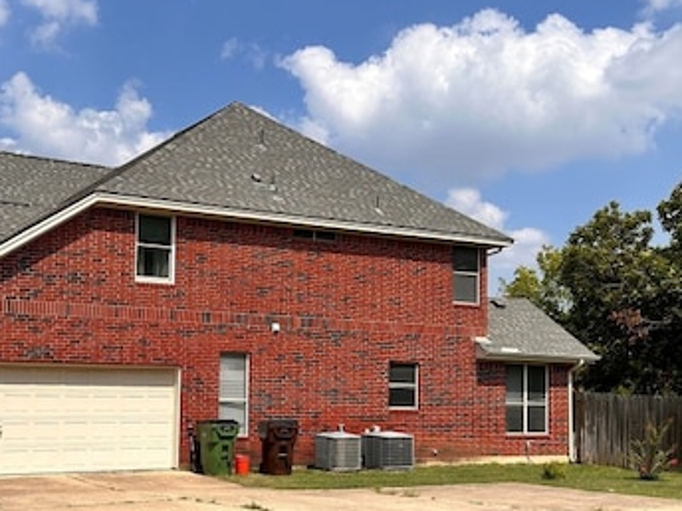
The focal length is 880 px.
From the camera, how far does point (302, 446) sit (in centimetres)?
1870

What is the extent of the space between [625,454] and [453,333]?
5228mm

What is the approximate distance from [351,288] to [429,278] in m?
2.22

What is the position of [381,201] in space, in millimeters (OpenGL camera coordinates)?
(928, 1275, -21392)

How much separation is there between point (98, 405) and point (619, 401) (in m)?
13.1

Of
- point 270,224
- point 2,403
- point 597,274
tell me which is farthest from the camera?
point 597,274

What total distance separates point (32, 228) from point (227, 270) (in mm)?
4271

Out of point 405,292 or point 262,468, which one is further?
point 405,292

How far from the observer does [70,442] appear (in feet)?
52.7

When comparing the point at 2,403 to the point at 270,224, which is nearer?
the point at 2,403

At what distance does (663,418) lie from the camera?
21.8 metres

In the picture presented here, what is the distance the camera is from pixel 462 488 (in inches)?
621

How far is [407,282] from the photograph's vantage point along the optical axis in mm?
20957

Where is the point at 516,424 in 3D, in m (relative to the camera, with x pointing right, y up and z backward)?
(4.31, -4.23, -22.34)

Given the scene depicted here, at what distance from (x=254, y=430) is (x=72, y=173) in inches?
355

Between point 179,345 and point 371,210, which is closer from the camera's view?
point 179,345

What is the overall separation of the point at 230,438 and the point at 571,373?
10464 millimetres

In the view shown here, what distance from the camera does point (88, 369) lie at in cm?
1655

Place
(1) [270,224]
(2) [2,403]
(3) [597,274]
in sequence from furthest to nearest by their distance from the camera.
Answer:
(3) [597,274]
(1) [270,224]
(2) [2,403]

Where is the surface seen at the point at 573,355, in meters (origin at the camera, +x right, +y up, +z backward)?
(5.79, -2.55, -22.93)

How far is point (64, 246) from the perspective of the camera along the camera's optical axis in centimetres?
1632

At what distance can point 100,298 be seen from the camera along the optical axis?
1662 centimetres

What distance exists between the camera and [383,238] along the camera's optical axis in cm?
2066
